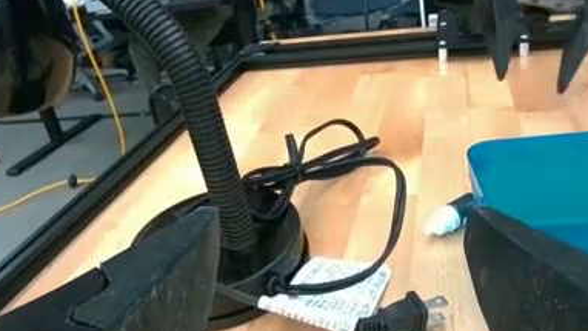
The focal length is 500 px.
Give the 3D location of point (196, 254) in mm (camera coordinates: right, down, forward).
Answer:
(-17, 15, 86)

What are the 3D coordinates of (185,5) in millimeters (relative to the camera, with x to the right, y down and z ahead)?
(-469, -693, 2130)

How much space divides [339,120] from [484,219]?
1.301ft

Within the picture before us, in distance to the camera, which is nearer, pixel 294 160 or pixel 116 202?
pixel 294 160

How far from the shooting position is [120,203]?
0.488 meters

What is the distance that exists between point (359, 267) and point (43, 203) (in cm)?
252.2

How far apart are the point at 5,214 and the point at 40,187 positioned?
250mm

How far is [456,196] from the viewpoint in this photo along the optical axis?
15.83 inches

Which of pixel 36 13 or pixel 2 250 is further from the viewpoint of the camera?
pixel 2 250

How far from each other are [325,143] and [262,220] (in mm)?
192

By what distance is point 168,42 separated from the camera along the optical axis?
264 mm

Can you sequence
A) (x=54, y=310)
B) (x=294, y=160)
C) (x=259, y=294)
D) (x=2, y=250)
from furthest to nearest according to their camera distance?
(x=2, y=250)
(x=294, y=160)
(x=259, y=294)
(x=54, y=310)

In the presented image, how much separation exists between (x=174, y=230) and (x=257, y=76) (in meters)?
0.694

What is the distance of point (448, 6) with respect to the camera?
438 millimetres

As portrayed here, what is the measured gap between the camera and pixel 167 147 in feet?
1.934

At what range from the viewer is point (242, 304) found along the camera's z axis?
31.5 cm

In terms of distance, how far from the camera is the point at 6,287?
38.6cm

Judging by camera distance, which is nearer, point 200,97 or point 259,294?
point 200,97

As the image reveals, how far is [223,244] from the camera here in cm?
31.7

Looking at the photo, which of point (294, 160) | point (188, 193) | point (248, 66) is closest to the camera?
point (294, 160)

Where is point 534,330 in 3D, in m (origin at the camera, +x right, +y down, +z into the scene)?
(0.040, 0.027, 0.082)

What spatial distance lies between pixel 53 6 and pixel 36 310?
0.309 m

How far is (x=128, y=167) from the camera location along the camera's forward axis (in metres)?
0.535
